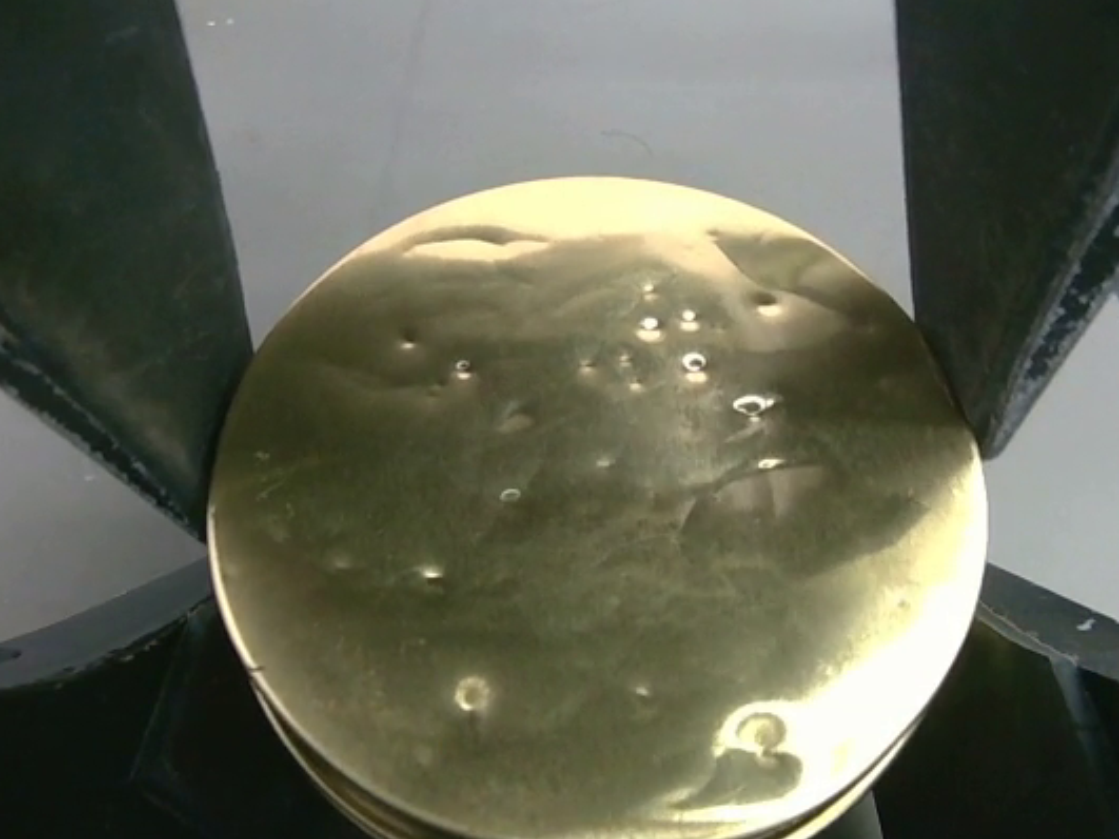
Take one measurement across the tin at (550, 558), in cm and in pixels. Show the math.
Real size ≈ 7.7 cm
Edge pixels: (261, 703), (934, 366)
Apparent size = √((934 - 261)² + (703 - 366)²) = 753 px
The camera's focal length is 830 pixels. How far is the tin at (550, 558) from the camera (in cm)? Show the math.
Depth = focal length × real size / apparent size = 830 × 7.7 / 753 = 8.5 cm
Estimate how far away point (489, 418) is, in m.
0.088
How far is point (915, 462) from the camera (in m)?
0.086
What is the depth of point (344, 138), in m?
0.216
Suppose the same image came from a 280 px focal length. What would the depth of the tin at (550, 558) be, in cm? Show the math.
Depth = focal length × real size / apparent size = 280 × 7.7 / 753 = 2.9 cm
